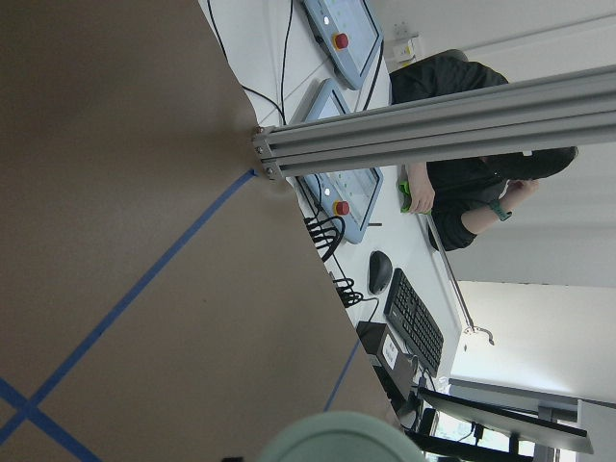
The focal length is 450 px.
**Question:** Compare the depth of the spot at pixel (86, 375) and the spot at pixel (364, 112); which is closer to the camera?
**Answer:** The spot at pixel (86, 375).

**Question:** Compare the depth of the spot at pixel (314, 44) and the spot at pixel (53, 446); which is closer to the camera?
**Answer:** The spot at pixel (53, 446).

**Question:** Compare the depth of the spot at pixel (166, 134) and the spot at pixel (514, 64); which is closer to the camera?
**Answer:** The spot at pixel (166, 134).

**Question:** How far does the spot at pixel (522, 41) lie from the point of view of this shot? Spell it out.
**Answer:** Two hundred ten centimetres.

